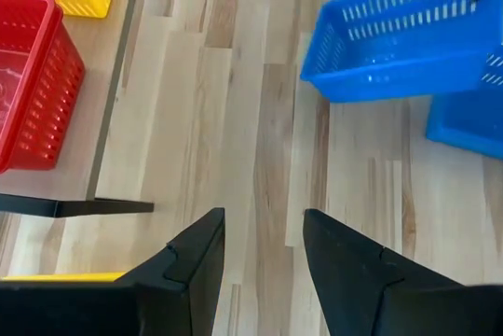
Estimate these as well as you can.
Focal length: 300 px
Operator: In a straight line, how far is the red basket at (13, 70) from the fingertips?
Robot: 25.9 centimetres
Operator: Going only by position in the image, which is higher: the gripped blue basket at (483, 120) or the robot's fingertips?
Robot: the gripped blue basket at (483, 120)
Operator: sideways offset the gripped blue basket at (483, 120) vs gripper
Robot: right by 28.6 centimetres
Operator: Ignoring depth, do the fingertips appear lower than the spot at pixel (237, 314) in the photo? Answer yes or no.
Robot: no
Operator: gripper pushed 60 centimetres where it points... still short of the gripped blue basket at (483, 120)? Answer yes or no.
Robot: no
